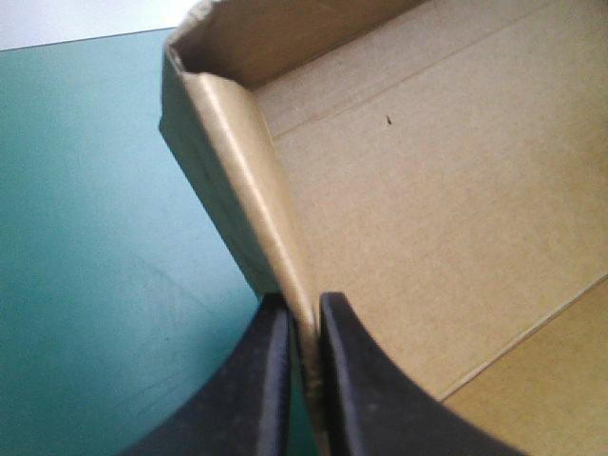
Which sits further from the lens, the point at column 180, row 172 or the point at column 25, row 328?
the point at column 180, row 172
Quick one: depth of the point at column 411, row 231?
19.8 cm
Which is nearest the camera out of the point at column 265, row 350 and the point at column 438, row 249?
the point at column 265, row 350
